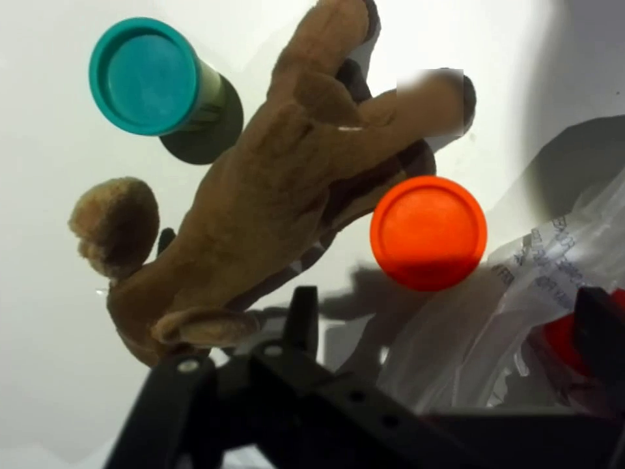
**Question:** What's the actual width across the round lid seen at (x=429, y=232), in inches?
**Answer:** 2.0 in

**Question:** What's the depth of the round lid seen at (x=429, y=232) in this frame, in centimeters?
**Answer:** 20.9 cm

